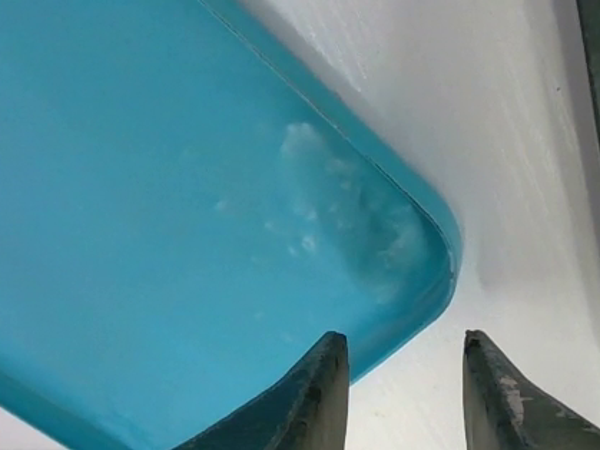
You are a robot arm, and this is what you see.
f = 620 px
The spot at (148, 347) is at a depth of twenty-two centimetres.
A straight line from the spot at (540, 129) to the spot at (148, 347) would be fifteen centimetres long.
The Euclidean distance from the spot at (321, 307) to the spot at (529, 60) measures nine centimetres.
A string stretched from the spot at (473, 43) to the spot at (599, 93) would measure three centimetres.
The range offset of the spot at (321, 307) beyond the spot at (540, 129) is five centimetres.
When the spot at (599, 93) and the spot at (136, 52) are compared by camera distance, the farther is the spot at (136, 52).
The distance from the camera to the spot at (529, 60) is twelve centimetres.
